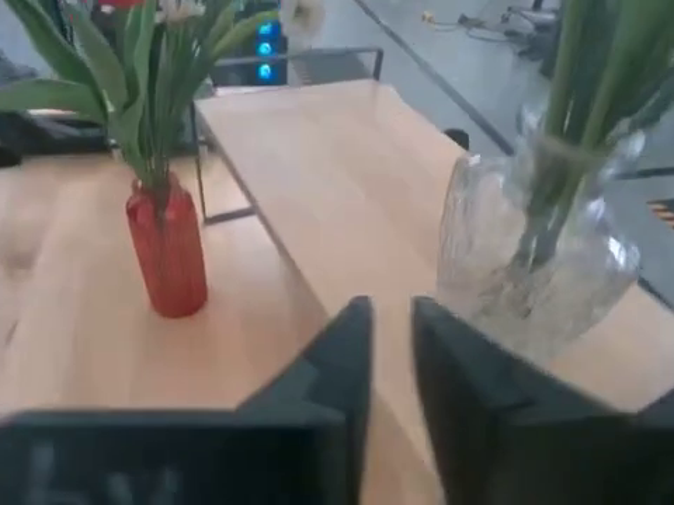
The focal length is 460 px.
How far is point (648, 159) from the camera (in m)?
2.356
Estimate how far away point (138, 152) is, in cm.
30.4
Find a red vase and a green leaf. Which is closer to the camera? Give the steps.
Red vase: pixel (166, 237), depth ≈ 36.0 cm
Green leaf: pixel (38, 93), depth ≈ 24.5 cm
Compare the depths: 24.5 < 36.0
Closer: green leaf
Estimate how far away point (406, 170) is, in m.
0.365
